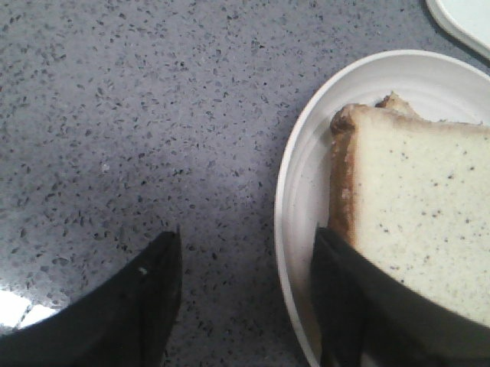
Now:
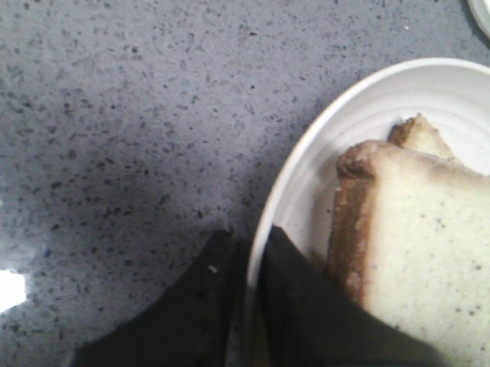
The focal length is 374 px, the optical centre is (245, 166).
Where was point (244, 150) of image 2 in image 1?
[263, 128]
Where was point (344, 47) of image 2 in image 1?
[331, 51]
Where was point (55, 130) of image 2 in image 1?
[136, 119]
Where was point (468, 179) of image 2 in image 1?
[421, 124]
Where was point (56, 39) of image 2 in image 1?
[131, 61]
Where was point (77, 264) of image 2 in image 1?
[158, 206]
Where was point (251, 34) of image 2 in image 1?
[260, 47]
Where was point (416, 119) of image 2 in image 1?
[390, 96]
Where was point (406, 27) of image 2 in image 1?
[379, 32]
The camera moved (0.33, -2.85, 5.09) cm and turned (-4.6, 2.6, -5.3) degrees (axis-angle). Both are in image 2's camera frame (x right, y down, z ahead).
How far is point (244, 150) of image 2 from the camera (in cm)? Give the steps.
Match in image 1: (263, 128)
Lens distortion: small
Without the rotation = (263, 128) rotated by (4.6, -2.6, 5.3) degrees = (251, 99)
Parallax in y = 99 - 150 = -51 px
Pixels from centre = 99 - 166 = -67 px
Depth = (focal length * move down - pixels from centre * move ahead) / parallax = (374 * (-2.85) - (-67) * 5.09) / (-51) = (-1065.9 - (-341.03)) / (-51) = -724.87 / (-51) = 14.2 cm
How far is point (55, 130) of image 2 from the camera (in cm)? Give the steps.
Match in image 1: (136, 119)
Lens distortion: small
Without the rotation = (136, 119) rotated by (4.6, -2.6, 5.3) degrees = (122, 76)
Parallax in x = 122 - 55 = 67 px
Pixels from centre = 122 - 245 = -123 px
Depth = (focal length * move right - pixels from centre * move ahead) / parallax = (374 * 0.33 - (-123) * 5.09) / 67 = (123.42 - (-626.07)) / 67 = 749.49 / 67 = 11.2 cm
